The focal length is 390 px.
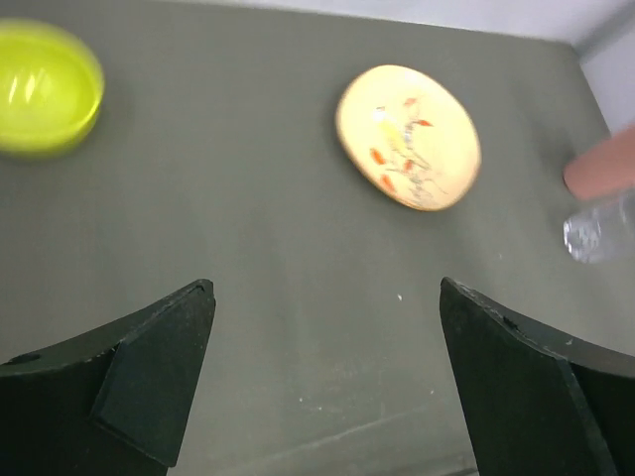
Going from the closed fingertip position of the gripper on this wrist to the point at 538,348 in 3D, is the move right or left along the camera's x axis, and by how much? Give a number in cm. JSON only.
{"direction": "right", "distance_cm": 4.4}

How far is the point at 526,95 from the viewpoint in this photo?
2.083 ft

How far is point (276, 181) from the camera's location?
432 millimetres

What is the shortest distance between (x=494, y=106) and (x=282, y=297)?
455 mm

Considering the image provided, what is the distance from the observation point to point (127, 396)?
3.41 inches

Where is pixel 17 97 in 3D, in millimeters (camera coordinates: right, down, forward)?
(-274, -127, 344)

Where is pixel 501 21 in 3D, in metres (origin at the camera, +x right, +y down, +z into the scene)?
(0.297, -0.361, 0.636)

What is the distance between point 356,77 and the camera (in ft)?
1.701

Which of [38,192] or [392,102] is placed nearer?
[38,192]

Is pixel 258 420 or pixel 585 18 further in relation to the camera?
pixel 585 18

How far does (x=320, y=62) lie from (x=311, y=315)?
32.7 centimetres

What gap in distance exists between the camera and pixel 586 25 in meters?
0.700

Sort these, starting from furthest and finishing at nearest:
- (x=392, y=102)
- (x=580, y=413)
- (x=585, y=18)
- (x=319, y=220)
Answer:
(x=585, y=18), (x=392, y=102), (x=319, y=220), (x=580, y=413)

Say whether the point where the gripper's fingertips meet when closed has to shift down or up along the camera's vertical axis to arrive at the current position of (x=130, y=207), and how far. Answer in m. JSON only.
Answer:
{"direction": "up", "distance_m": 0.049}

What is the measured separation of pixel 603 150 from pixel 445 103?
9.28 inches

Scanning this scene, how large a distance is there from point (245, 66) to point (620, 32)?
2.214 feet

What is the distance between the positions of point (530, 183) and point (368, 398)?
1.314 feet

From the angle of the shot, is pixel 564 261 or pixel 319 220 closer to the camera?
pixel 319 220

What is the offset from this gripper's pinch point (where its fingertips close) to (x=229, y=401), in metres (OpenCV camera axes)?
(-0.085, 0.128, 0.201)

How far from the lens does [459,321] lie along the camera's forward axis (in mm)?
125

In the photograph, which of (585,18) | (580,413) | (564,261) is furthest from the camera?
(585,18)

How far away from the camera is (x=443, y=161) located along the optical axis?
50.8 cm

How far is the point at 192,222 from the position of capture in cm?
38.6

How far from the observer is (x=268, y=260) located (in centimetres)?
40.2

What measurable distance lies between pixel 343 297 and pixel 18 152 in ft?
1.051

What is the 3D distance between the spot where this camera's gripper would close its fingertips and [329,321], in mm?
264

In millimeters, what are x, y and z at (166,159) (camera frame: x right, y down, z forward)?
(-161, -82, 396)
